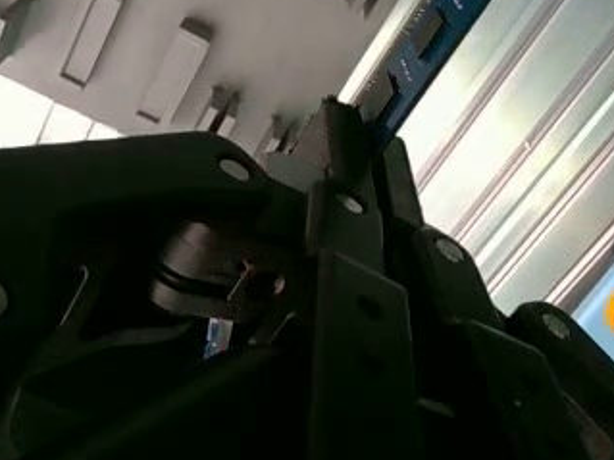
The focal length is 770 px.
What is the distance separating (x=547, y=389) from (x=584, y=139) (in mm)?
358

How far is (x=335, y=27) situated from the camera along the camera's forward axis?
1.266 ft

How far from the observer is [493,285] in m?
0.48

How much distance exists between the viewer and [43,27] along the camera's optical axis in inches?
15.16

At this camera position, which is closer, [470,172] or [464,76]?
[464,76]

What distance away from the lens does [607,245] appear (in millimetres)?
461

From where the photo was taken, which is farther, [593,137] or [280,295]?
[593,137]

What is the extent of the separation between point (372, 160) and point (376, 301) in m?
0.06

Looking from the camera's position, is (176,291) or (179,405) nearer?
(179,405)

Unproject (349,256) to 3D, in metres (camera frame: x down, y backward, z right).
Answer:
(0.004, -0.113, 0.006)

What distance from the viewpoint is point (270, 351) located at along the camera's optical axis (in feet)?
0.30

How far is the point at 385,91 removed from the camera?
16.4 cm

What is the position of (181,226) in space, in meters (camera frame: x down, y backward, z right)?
(-0.001, -0.109, -0.018)

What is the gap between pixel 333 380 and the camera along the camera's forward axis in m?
0.08

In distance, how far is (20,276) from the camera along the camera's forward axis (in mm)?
79

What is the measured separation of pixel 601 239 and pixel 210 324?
1.296 ft

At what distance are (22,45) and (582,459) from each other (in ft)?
1.22

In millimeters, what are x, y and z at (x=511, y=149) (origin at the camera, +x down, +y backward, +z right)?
(-46, -430, 115)

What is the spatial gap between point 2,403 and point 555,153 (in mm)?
399

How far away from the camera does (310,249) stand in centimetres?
11.2

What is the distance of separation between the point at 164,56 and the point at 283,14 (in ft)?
0.21

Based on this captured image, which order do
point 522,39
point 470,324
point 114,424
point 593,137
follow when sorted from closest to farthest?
point 114,424 < point 470,324 < point 522,39 < point 593,137

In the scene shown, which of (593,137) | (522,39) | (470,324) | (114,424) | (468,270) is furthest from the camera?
(593,137)
